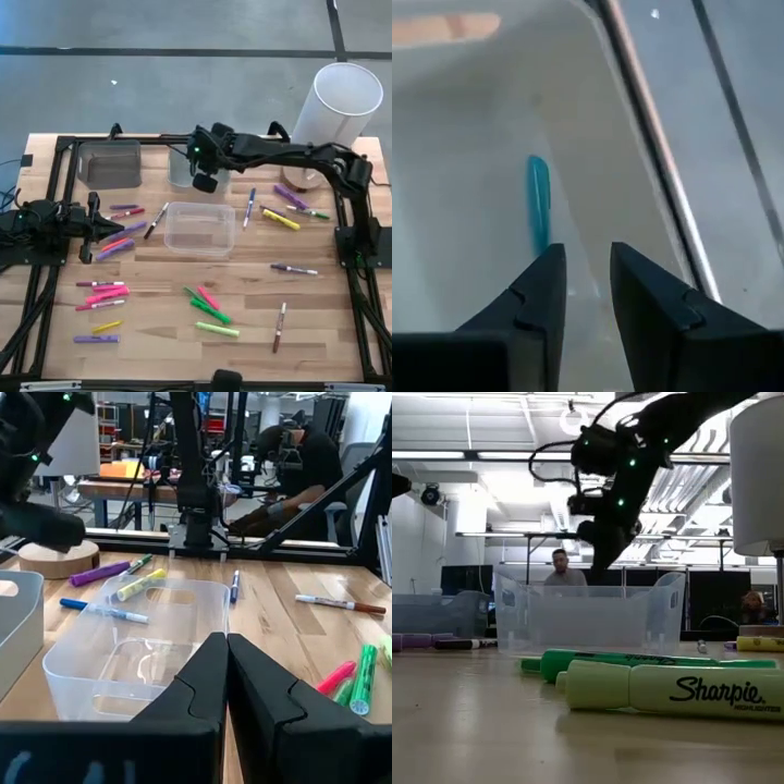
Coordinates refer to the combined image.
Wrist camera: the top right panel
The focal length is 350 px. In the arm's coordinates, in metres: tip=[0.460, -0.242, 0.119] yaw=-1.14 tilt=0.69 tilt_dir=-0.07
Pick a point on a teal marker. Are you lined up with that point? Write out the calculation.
Teal marker: at (537, 213)
Going straight down, the gripper lands at: (503, 268)
Gap right in the image ≈ 0.019 m
Gap up in the image ≈ 0.036 m
Image right, in the arm's axes = (cos(yaw), sin(yaw)) = (cos(-1.14), sin(-1.14)) = (0.418, -0.909)
Image up, in the arm's axes = (-sin(yaw), cos(yaw)) = (0.909, 0.418)
Move = gap right × image right + gap up × image up = 0.019 × (0.418, -0.909) + 0.036 × (0.909, 0.418) = (0.041, -0.002) m
New position = tip + move = (0.460, -0.242) + (0.041, -0.002) = (0.501, -0.244) m
Distance to move = √(0.041² + (-0.002)²) = 0.041 m
Lined up (within 0.02 m)? 0.041 ≥ 0.02, so no
